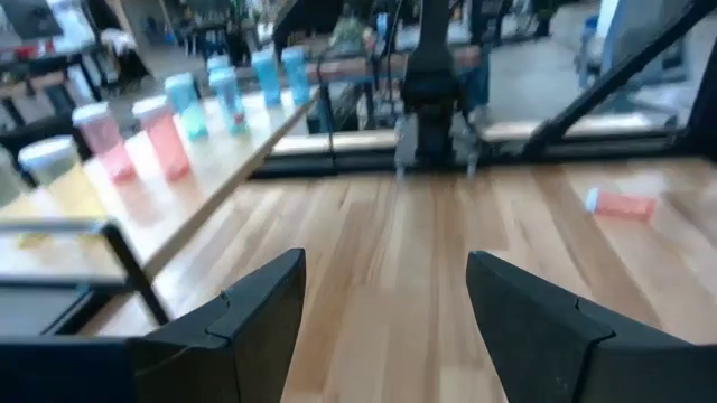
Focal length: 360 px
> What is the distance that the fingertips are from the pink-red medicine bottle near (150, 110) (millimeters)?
257 mm.
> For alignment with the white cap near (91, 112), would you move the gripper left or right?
Left.
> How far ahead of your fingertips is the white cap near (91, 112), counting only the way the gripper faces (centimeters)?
20.3 cm.
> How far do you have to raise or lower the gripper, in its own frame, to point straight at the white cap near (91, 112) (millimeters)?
Up by 26 mm.
